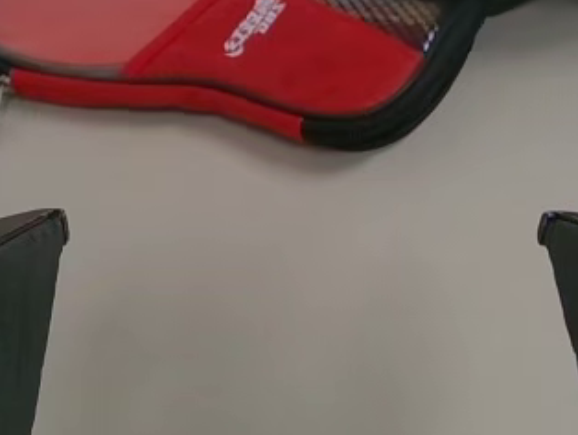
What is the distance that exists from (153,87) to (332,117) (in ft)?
0.257

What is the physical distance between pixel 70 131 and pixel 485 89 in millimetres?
173

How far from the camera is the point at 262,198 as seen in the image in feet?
0.880

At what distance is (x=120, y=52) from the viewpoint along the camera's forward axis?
31.8 centimetres

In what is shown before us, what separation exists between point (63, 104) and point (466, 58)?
176 mm

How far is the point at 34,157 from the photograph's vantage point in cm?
29.8

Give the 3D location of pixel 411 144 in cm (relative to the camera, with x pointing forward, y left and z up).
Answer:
(27.7, -4.6, 2.8)

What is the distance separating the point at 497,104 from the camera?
285 mm

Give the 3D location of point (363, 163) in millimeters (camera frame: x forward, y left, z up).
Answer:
(274, -28, 21)

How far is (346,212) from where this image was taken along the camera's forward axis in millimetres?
259

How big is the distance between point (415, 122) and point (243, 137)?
67mm

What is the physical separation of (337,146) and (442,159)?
0.039 metres

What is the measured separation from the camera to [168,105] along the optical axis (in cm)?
30.3

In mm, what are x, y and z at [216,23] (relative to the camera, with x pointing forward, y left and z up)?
(319, 33, 87)

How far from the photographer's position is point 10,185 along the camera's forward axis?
288 millimetres

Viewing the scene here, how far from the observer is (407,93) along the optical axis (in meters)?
0.279

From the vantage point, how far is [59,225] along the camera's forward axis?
0.102 metres

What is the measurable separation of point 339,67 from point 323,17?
3.3cm
